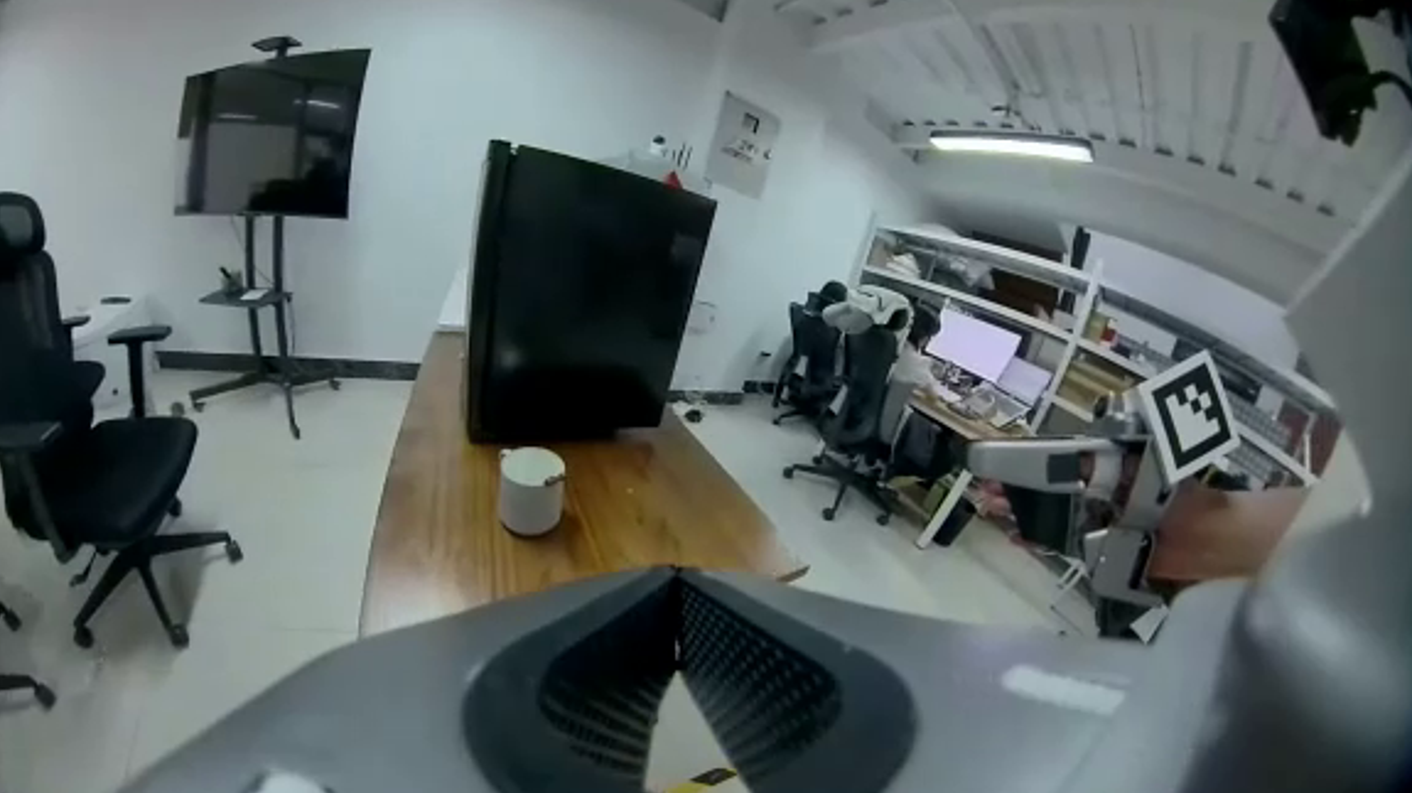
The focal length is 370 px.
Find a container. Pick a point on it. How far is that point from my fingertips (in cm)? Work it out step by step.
Where the fingertips would meet: pixel (687, 560), depth ~ 11.0 cm
Container: pixel (534, 489), depth ~ 42.6 cm
Ahead = object depth - fingertip depth = 42.6 - 11.0 = 31.6 cm
Right of the fingertips ~ -16.2 cm
Down from the fingertips ~ 6.7 cm
Straight-line distance = sqrt(ahead**2 + right**2 + down**2) = sqrt(31.6**2 + (-16.2)**2 + 6.7**2) = 36.1 cm
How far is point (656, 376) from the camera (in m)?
0.716
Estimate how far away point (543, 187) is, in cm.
48.1
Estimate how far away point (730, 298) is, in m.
2.614
